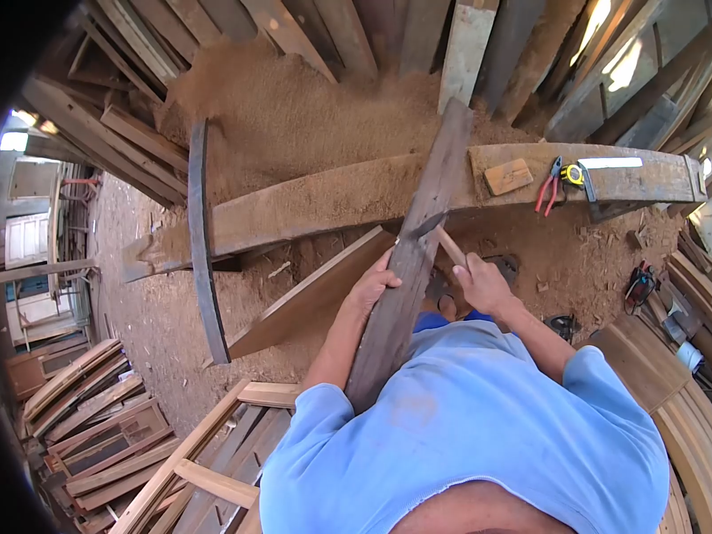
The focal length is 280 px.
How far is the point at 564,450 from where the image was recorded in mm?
146

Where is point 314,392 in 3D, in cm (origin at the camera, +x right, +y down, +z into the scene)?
(-7.0, 19.6, 40.0)

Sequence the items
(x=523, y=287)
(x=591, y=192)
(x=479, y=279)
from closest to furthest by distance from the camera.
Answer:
(x=479, y=279)
(x=591, y=192)
(x=523, y=287)

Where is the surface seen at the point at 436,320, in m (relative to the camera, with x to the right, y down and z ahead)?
(0.254, 0.171, 0.831)

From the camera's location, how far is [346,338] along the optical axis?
1.565 feet

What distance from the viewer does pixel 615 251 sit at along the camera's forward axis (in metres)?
0.98

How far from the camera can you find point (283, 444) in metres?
0.26

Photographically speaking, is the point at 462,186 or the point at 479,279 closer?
the point at 479,279

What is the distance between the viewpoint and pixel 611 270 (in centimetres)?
99.9

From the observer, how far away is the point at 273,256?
5.036 ft

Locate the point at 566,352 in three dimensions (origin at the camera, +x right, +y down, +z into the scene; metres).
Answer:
(0.343, 0.142, 0.338)

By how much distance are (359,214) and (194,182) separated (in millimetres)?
681

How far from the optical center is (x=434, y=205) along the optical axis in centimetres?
57.6

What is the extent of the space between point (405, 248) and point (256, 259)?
1231mm

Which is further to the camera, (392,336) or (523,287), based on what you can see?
(523,287)

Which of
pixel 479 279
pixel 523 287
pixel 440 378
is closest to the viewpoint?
pixel 440 378

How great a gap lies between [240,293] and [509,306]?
64.37 inches

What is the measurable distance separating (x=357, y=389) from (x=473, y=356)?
207mm

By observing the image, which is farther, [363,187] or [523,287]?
[523,287]

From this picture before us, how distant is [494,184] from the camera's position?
0.61 m

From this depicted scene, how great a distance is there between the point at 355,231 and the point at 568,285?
115.0 centimetres

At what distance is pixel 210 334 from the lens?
0.89 meters

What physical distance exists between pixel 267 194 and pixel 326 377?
610 millimetres
